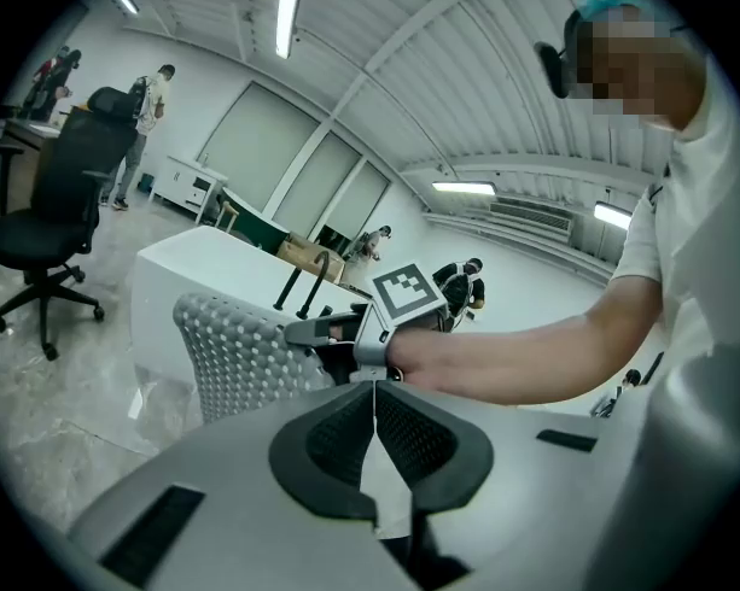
what's the gap in depth from the spot at 402,340 to the spot at 242,350
(in m) Answer: About 0.05 m
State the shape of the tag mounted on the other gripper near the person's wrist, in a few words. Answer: Flat square
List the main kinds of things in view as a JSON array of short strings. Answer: ["office chair", "people", "ceiling lights", "white cabinet", "white table", "cardboard box", "grippers", "window blinds", "air vent"]
Please report the distance between the lens and the spot at 414,177. (in m) Answer: About 3.34 m
depth from camera for the spot at 374,151
(in m) Answer: About 2.95 m
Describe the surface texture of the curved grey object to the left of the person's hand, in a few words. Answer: Perforated, with rows of small holes
Give me the range from the camera to the spot at 450,156. (in m) Answer: About 2.24 m
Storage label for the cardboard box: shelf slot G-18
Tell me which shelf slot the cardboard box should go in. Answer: The cardboard box should go in shelf slot G-18.
